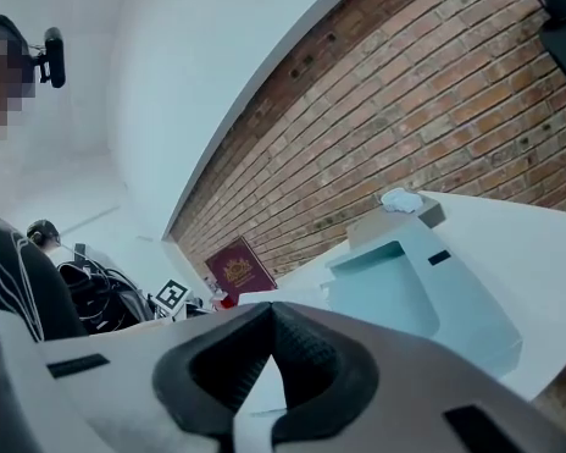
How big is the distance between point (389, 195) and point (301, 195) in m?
0.42

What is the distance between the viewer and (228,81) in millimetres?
578

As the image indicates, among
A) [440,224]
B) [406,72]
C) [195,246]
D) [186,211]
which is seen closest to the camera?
[440,224]

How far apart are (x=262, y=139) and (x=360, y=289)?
73.0 cm

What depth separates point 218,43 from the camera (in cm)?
50.2

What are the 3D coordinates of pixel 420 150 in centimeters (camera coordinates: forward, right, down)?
(49.9, 45.6, -23.7)

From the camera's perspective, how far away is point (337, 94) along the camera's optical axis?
544mm

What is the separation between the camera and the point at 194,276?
214.5 cm

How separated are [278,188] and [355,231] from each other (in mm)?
473

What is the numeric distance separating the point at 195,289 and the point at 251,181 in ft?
5.83

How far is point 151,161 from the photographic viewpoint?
3.990 feet

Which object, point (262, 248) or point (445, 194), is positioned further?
point (262, 248)

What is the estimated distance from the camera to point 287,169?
808mm

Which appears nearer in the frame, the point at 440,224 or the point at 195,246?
the point at 440,224

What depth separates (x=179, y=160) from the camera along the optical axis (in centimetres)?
99.5

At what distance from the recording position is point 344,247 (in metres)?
0.59

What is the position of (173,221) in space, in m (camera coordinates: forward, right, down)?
(1.677, -1.088, -0.031)

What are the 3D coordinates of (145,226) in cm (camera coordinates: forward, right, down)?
(198.0, -170.6, 3.6)

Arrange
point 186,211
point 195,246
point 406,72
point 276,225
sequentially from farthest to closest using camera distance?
point 195,246, point 186,211, point 276,225, point 406,72

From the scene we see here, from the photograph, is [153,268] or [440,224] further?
[153,268]

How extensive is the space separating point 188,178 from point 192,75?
595 millimetres

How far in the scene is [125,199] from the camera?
1.90 meters

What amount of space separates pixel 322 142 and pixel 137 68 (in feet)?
4.66
